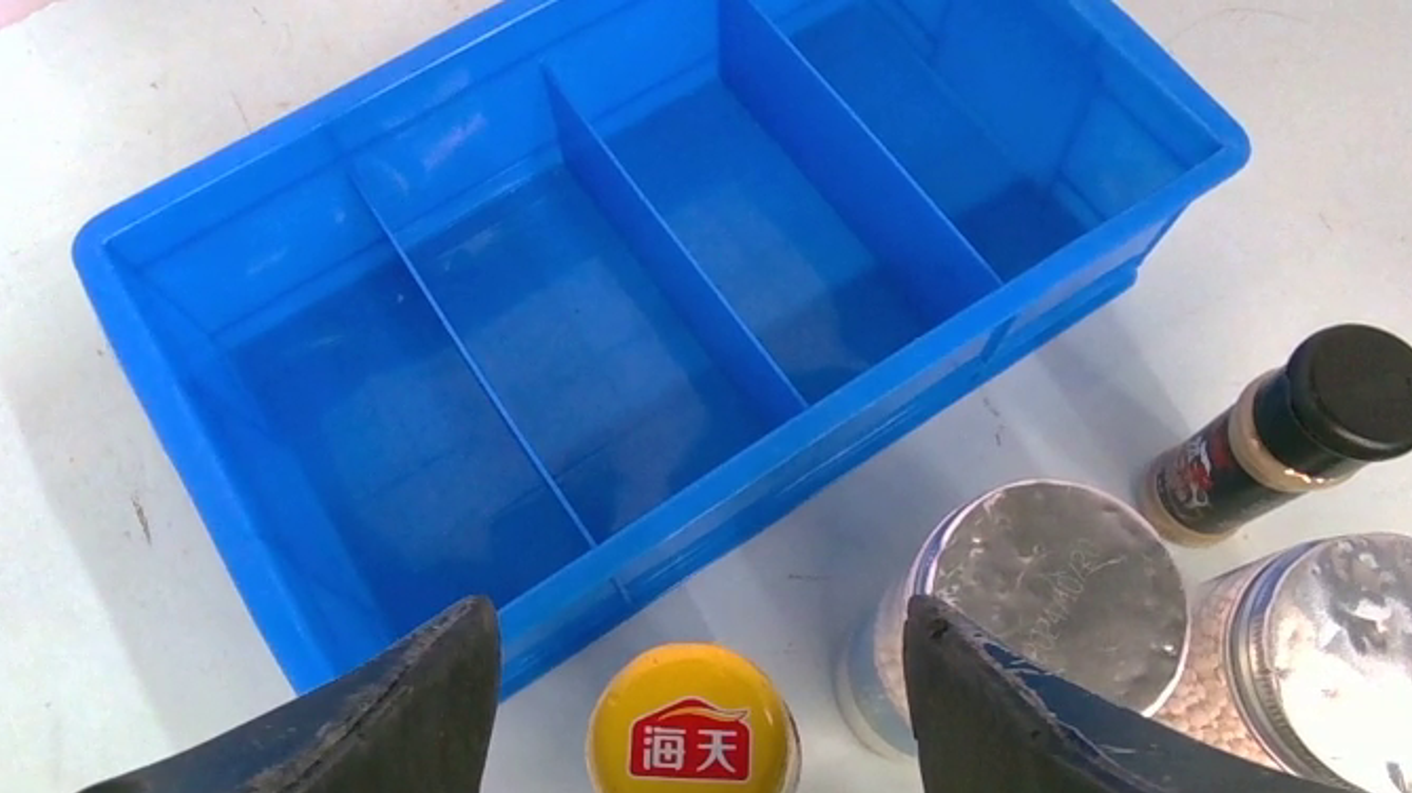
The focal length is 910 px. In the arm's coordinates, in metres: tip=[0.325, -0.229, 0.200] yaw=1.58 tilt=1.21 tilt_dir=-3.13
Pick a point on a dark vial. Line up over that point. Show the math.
Dark vial: at (1334, 412)
Where the gripper would land: (700, 620)
Gap right in the picture: about 0.174 m
Gap up in the picture: about 0.073 m
Picture right, in the arm's axes = (cos(yaw), sin(yaw)) = (cos(1.58), sin(1.58)) = (-0.009, 1.000)
Picture up, in the arm's axes = (-sin(yaw), cos(yaw)) = (-1.000, -0.009)
Move = gap right * picture right + gap up * picture up = 0.174 * (-0.009, 1.000) + 0.073 * (-1.000, -0.009) = (-0.075, 0.173) m
New position = tip + move = (0.325, -0.229) + (-0.075, 0.173) = (0.250, -0.056) m
Distance to move = sqrt((-0.075)^2 + 0.173^2) = 0.189 m
Lined up already (within 0.02 m)? 0.189 >= 0.02, so no
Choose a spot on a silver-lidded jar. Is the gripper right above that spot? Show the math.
Silver-lidded jar: at (1043, 557)
Where the gripper would land: (700, 620)
Gap right in the picture: about 0.073 m
Gap up in the picture: about 0.021 m
Picture right, in the arm's axes = (cos(yaw), sin(yaw)) = (cos(1.58), sin(1.58)) = (-0.009, 1.000)
Picture up, in the arm's axes = (-sin(yaw), cos(yaw)) = (-1.000, -0.009)
Move = gap right * picture right + gap up * picture up = 0.073 * (-0.009, 1.000) + 0.021 * (-1.000, -0.009) = (-0.022, 0.073) m
New position = tip + move = (0.325, -0.229) + (-0.022, 0.073) = (0.303, -0.156) m
Distance to move = sqrt((-0.022)^2 + 0.073^2) = 0.076 m
Lined up (within 0.02 m)? 0.076 >= 0.02, so no
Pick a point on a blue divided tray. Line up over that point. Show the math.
Blue divided tray: at (558, 296)
Where the gripper would land: (700, 620)
Gap right in the picture: about -0.062 m
Gap up in the picture: about 0.174 m
Picture right, in the arm's axes = (cos(yaw), sin(yaw)) = (cos(1.58), sin(1.58)) = (-0.009, 1.000)
Picture up, in the arm's axes = (-sin(yaw), cos(yaw)) = (-1.000, -0.009)
Move = gap right * picture right + gap up * picture up = -0.062 * (-0.009, 1.000) + 0.174 * (-1.000, -0.009) = (-0.173, -0.064) m
New position = tip + move = (0.325, -0.229) + (-0.173, -0.064) = (0.152, -0.293) m
Distance to move = sqrt((-0.173)^2 + (-0.064)^2) = 0.184 m
Lined up already (within 0.02 m)? 0.184 >= 0.02, so no
